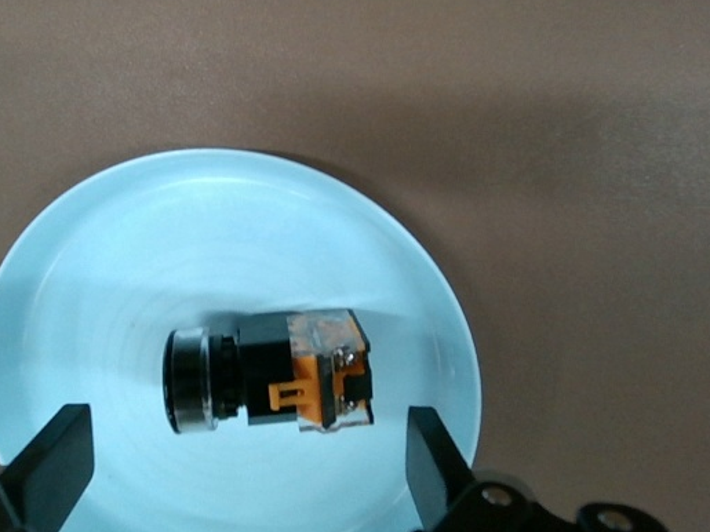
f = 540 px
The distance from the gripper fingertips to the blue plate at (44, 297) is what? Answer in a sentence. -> Measured from the fingertips, the blue plate at (44, 297) is 9.6 centimeters away.
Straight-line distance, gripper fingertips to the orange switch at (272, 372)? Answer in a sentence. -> The gap from the gripper tips to the orange switch at (272, 372) is around 2.0 centimeters.
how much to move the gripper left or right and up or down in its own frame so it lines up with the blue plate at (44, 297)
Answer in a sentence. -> The sideways and vertical offset from the gripper's axis to the blue plate at (44, 297) is 8.0 centimeters to the left and 3.5 centimeters up.
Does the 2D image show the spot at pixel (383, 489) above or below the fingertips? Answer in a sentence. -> In the 2D image, the spot at pixel (383, 489) is below the fingertips.
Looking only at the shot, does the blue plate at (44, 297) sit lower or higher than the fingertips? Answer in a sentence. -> The blue plate at (44, 297) is higher in the shot.
